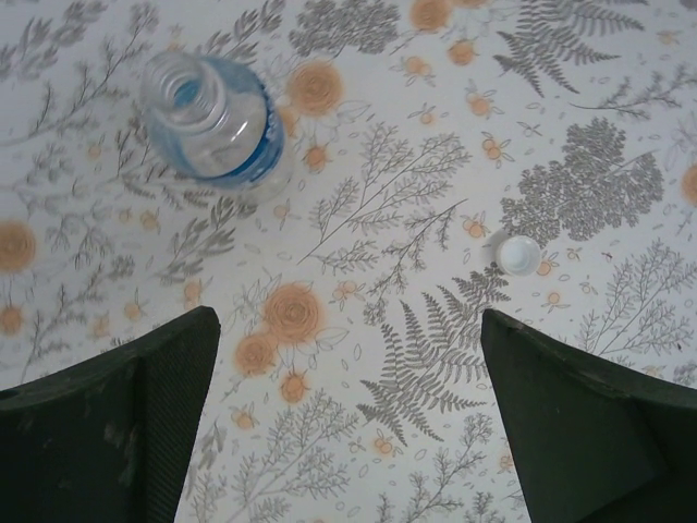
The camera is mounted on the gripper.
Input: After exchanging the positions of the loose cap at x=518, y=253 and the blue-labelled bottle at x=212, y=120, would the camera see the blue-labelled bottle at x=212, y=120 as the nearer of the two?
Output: no
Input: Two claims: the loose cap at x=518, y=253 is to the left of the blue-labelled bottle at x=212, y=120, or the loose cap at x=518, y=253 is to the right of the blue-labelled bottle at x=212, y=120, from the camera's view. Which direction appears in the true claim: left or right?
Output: right
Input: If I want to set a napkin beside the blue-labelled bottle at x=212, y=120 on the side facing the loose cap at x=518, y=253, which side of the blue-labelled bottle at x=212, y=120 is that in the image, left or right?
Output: right
